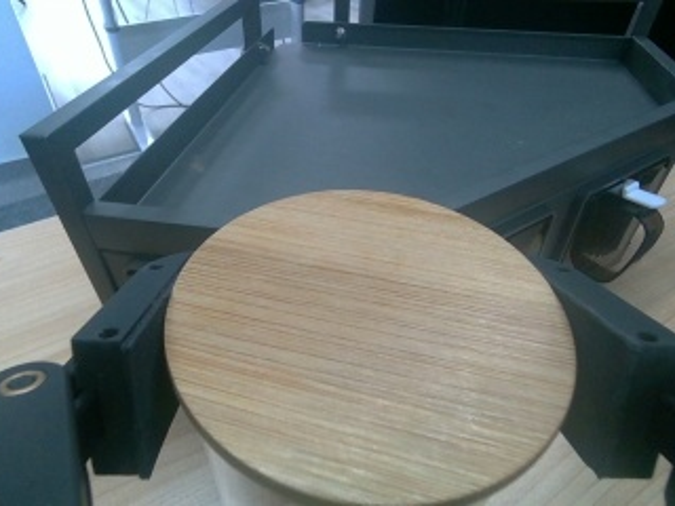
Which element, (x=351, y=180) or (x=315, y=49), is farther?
(x=315, y=49)

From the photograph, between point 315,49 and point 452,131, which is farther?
point 315,49

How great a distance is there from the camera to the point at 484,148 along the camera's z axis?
0.889ft

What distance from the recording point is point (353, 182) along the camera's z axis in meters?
0.243

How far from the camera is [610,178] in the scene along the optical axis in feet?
0.839

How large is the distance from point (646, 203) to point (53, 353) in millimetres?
377

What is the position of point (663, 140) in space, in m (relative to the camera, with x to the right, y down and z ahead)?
(0.188, -0.065, 0.272)

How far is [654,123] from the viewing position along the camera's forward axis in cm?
25.4

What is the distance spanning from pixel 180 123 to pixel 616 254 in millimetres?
282

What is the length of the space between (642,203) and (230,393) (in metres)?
0.271

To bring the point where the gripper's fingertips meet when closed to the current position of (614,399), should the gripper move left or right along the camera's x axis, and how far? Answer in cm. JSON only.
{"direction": "right", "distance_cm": 3.7}

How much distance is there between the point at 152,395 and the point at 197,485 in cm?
20.8

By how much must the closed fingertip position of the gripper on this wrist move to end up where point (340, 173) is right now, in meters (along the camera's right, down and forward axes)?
(-0.003, -0.049, 0.136)

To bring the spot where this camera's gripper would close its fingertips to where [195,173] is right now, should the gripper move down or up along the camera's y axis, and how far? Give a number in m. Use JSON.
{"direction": "up", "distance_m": 0.050}

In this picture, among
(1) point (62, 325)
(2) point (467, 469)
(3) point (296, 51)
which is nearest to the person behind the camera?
(2) point (467, 469)

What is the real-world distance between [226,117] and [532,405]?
28.0cm

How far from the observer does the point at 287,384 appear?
0.061 metres

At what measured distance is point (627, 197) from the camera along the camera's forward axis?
26.1 centimetres

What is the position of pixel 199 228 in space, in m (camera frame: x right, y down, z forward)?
(-0.056, -0.010, 0.180)

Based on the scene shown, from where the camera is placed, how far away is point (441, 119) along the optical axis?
0.982ft

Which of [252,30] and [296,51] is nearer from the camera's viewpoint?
[252,30]

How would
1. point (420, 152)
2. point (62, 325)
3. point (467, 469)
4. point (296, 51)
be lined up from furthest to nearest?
point (296, 51)
point (62, 325)
point (420, 152)
point (467, 469)

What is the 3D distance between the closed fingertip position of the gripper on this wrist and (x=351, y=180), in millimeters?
139

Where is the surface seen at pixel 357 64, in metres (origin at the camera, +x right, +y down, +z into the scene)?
(0.016, -0.155, 0.375)

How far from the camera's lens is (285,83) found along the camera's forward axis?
1.129 feet

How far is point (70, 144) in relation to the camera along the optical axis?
0.574ft
